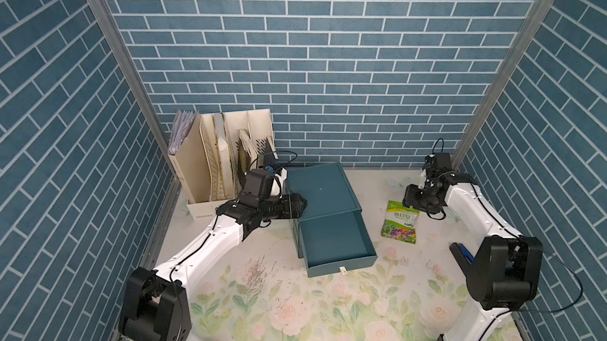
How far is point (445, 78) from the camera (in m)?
0.969
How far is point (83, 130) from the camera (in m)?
0.745
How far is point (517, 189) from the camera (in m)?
0.897
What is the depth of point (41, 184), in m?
0.617
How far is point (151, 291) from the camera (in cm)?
46.1
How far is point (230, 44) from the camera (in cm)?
88.1
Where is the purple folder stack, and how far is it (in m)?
(184, 120), 0.956 m
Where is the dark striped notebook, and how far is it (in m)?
(263, 145), 1.175 m
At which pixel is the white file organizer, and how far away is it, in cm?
(207, 159), 104.1 cm
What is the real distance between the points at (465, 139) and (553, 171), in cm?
40.1
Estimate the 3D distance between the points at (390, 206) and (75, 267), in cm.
98.9
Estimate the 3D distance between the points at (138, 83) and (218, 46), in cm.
30.3
